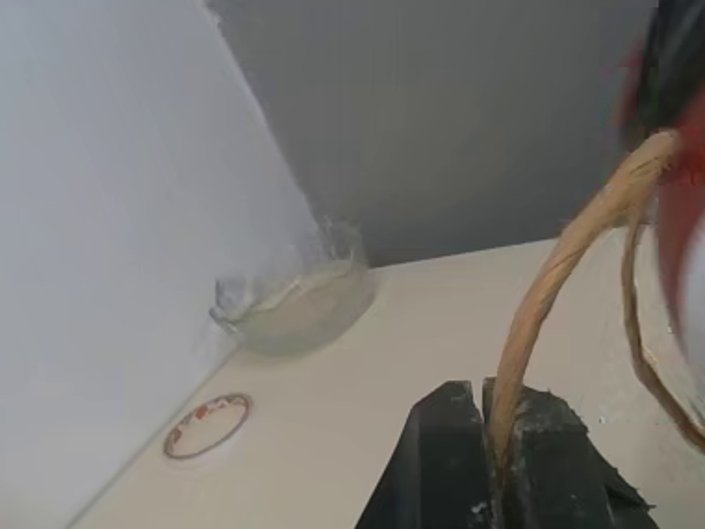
What's the distance to the spot at 121,444 from the camera position?
Answer: Approx. 673 millimeters
i need the depth for the spot at 242,173
Answer: Approx. 839 millimeters
Depth reading at the spot at 275,134?
Answer: Approx. 869 millimeters
Which is closer to the camera if you compare the spot at 284,106 and the spot at 446,453?
Answer: The spot at 446,453
